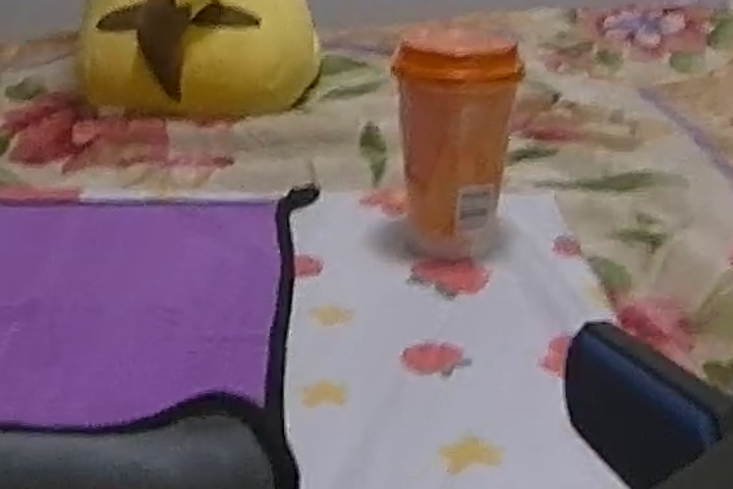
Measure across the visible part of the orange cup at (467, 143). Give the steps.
Real span: about 6.5 cm
Edges: (401, 132), (506, 150)
Span in the image = sqrt((506 - 401)^2 + (150 - 132)^2) = 107 px
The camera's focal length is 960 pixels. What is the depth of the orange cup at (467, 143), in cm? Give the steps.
Depth = focal length * real span / span in the image = 960 * 6.5 / 107 = 58.3 cm
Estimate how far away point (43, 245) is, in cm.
61.5
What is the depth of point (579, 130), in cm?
84.3
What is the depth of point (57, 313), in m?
0.523
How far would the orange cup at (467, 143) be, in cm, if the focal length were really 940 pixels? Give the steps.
Depth = focal length * real span / span in the image = 940 * 6.5 / 107 = 57.1 cm
